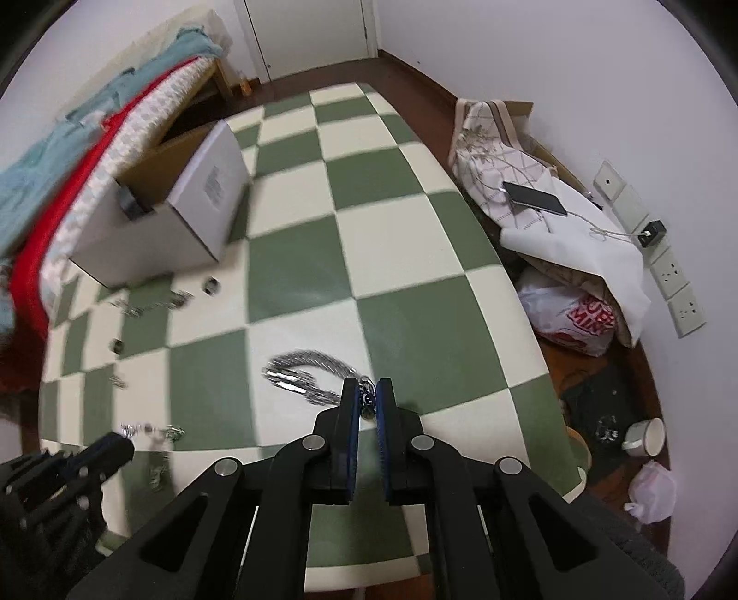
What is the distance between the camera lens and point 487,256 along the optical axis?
181mm

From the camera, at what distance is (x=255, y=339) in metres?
0.172

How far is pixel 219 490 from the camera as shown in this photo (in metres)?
0.050

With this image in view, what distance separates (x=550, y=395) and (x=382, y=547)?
0.422 feet

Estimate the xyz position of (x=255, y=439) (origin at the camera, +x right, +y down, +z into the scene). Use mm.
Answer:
(-65, 73, 146)

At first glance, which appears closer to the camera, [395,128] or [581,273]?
[395,128]

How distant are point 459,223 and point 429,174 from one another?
6.1cm

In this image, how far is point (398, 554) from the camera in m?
0.111

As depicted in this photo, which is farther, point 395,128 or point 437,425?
point 395,128

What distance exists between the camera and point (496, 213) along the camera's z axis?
53.9cm

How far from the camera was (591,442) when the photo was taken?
0.442 m

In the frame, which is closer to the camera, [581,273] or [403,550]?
[403,550]

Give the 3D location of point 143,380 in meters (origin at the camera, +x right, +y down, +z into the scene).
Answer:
(-0.176, 0.052, 0.167)

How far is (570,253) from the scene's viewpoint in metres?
0.390

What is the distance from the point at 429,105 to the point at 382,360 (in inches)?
54.36

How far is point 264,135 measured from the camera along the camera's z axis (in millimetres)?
285

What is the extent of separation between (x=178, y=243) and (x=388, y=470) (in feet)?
0.671

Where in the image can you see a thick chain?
[300, 374]
